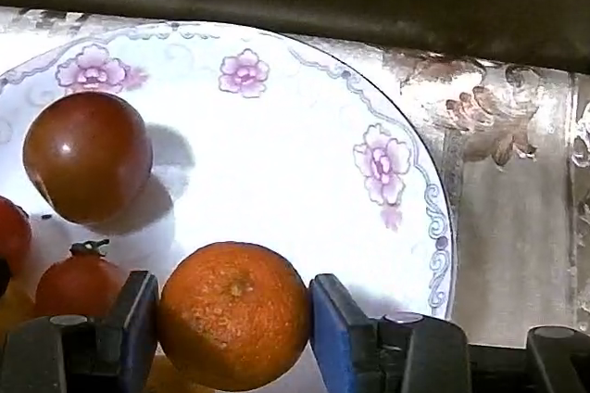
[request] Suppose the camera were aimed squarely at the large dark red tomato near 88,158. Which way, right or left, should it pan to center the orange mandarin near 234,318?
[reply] Right
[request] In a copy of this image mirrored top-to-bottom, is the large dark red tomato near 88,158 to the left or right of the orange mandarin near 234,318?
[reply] Left
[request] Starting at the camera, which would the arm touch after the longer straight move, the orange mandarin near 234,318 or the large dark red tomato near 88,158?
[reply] The large dark red tomato
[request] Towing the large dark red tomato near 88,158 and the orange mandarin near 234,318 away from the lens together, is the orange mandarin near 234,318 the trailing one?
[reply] Yes
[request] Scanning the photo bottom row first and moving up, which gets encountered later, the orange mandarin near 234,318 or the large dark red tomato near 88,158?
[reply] The large dark red tomato
